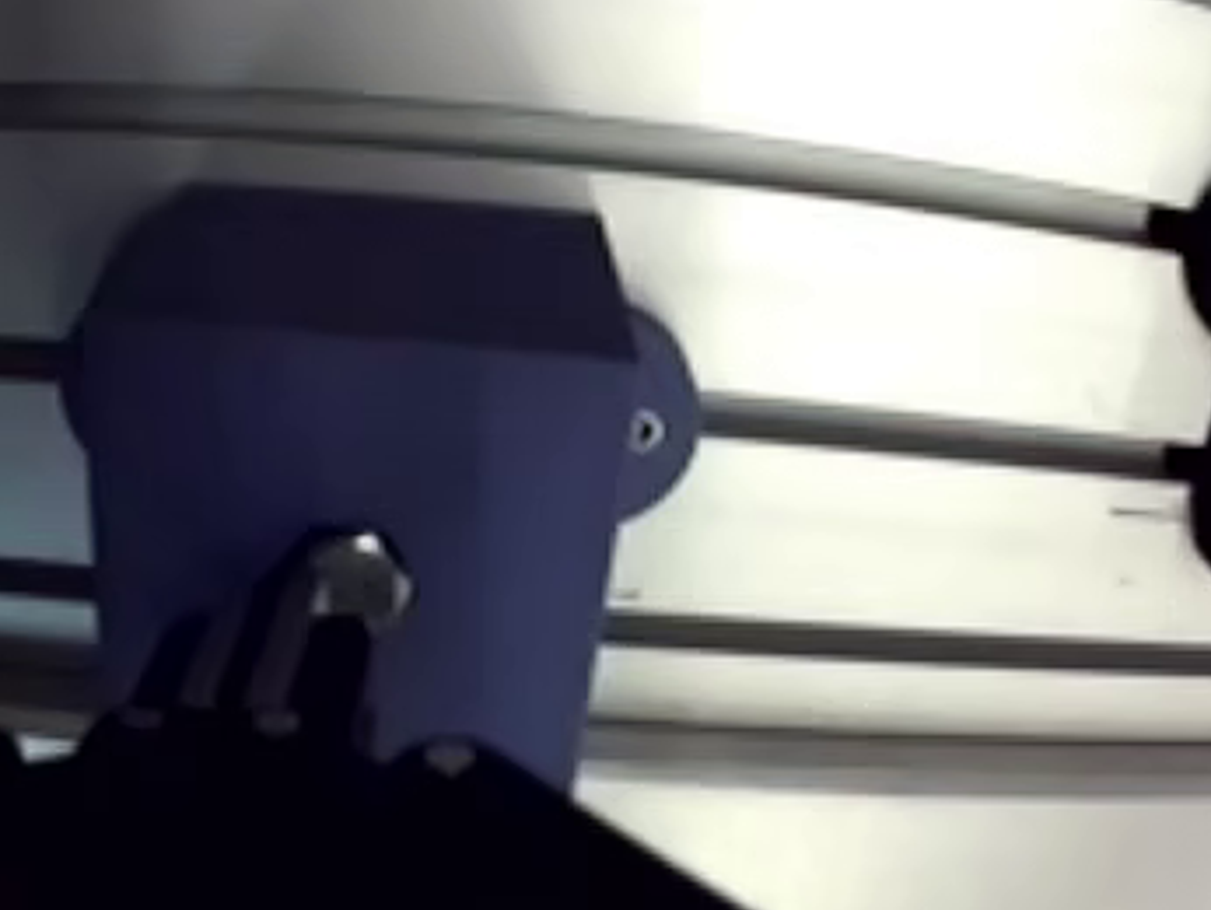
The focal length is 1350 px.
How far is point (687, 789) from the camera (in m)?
0.28
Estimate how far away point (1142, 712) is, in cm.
29.3
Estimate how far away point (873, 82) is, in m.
0.22
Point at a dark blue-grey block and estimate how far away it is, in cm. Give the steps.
Pixel: (355, 358)
Edge pixels: (79, 433), (613, 504)
Size in pixels = sqrt((613 - 79)**2 + (504 - 433)**2) = 539 px
True size ~ 7.4 cm
Depth = focal length * true size / size in pixels = 1350 * 7.4 / 539 = 18.5 cm
